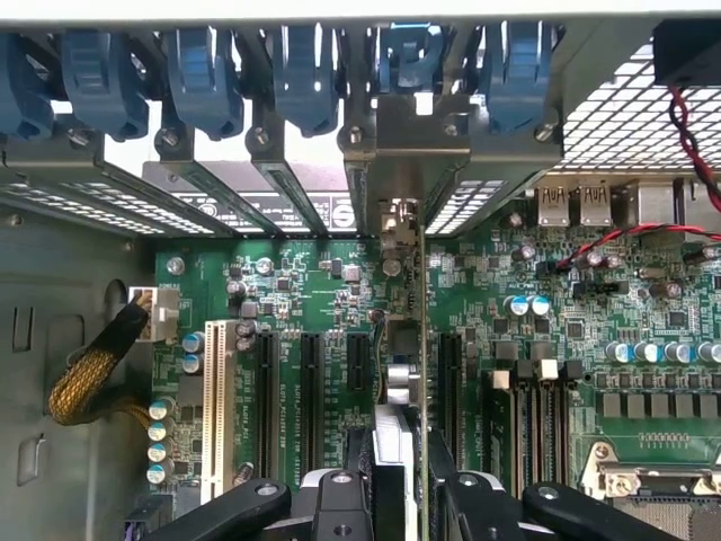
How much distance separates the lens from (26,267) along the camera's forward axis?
0.140 metres

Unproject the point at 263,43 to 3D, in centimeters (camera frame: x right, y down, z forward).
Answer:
(-1.9, -4.5, 8.5)

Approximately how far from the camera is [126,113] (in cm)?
8.8

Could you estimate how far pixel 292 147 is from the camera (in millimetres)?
99

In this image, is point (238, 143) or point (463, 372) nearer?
point (238, 143)

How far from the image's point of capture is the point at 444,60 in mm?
88

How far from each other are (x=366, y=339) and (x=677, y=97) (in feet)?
0.465

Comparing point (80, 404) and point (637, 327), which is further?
point (637, 327)

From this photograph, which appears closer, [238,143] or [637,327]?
[238,143]

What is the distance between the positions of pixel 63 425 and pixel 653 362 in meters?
0.243

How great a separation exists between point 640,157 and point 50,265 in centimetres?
20.9

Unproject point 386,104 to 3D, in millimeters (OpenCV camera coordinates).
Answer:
(6, -37, 95)

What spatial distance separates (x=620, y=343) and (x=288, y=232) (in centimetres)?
15.7

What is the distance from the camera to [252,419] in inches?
7.92

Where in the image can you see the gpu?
[402,372]

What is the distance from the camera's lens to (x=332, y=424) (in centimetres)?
20.1

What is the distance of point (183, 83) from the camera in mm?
83

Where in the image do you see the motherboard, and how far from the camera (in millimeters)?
(564, 328), 200 millimeters

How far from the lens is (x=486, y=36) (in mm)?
83
